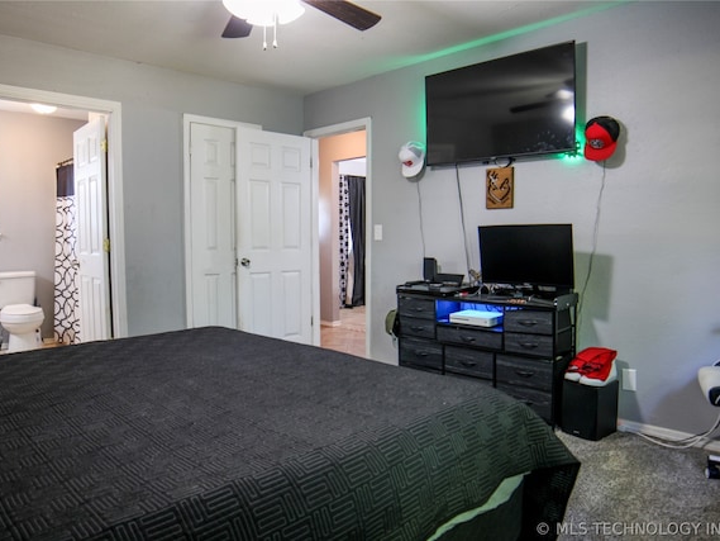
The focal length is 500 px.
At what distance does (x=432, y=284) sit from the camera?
3.51 m

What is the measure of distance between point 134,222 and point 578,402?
335 cm

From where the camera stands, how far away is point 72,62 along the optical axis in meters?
3.59

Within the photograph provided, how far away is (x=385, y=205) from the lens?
4151mm

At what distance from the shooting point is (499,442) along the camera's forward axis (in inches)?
52.6

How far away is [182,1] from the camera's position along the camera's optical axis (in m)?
2.81

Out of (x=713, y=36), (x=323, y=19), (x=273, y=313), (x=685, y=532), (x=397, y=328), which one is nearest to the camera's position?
(x=685, y=532)

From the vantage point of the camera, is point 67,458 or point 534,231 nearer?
point 67,458

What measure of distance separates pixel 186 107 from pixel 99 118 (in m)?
0.65

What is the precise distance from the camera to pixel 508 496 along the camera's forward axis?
56.3 inches

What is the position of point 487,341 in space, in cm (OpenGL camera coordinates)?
(78, -43, -301)

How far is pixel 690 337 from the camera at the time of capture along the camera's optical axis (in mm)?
2640

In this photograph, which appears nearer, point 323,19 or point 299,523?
point 299,523

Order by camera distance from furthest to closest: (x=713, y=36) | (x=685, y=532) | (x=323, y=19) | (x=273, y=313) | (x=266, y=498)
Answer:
(x=273, y=313), (x=323, y=19), (x=713, y=36), (x=685, y=532), (x=266, y=498)

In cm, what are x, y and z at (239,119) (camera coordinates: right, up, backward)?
(-106, 134, -445)

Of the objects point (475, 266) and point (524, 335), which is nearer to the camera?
point (524, 335)

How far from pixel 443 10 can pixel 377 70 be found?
1.18 meters

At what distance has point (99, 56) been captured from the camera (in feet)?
12.1

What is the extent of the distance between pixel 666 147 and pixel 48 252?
5.67 metres

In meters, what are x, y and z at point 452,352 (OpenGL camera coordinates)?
(0.60, -0.53, -3.20)

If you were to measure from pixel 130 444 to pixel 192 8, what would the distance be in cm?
266

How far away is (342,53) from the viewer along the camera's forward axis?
3.64 meters

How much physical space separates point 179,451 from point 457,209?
2.97 meters
